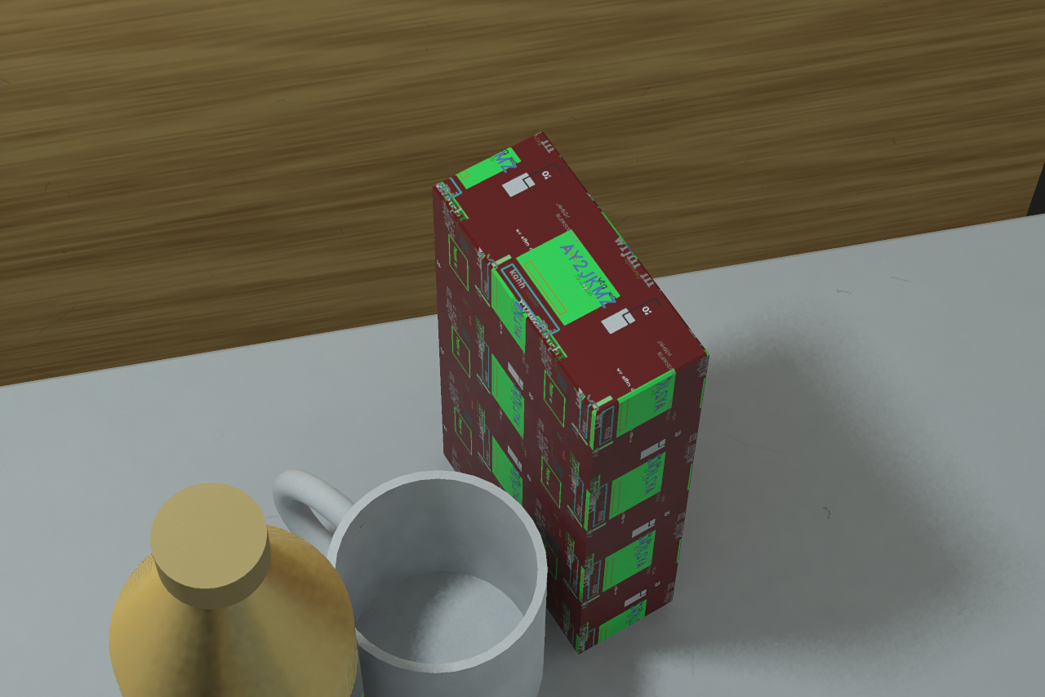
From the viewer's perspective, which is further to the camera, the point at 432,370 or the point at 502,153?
the point at 432,370

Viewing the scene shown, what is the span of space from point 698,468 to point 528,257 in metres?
0.186

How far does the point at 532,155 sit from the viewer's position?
730mm

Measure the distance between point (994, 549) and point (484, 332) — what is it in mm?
221

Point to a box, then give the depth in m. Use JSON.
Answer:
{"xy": [566, 383], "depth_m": 0.697}

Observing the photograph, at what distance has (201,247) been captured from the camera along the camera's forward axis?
114.9cm

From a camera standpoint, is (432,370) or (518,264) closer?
(518,264)

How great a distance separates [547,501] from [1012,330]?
219 millimetres

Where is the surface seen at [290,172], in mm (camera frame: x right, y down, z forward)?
(-105, -79, 1110)

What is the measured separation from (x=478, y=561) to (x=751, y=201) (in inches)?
16.55

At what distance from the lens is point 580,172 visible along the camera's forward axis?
45.56 inches

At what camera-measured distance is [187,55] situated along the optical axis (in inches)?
40.24

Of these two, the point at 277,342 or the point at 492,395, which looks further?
the point at 277,342

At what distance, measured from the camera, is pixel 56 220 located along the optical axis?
3.632ft

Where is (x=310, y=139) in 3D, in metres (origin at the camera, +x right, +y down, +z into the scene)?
(-0.094, -0.092, 1.091)

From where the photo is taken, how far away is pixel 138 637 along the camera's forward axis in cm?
66.5

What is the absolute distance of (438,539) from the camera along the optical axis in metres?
0.827

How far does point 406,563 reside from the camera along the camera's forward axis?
0.838 m
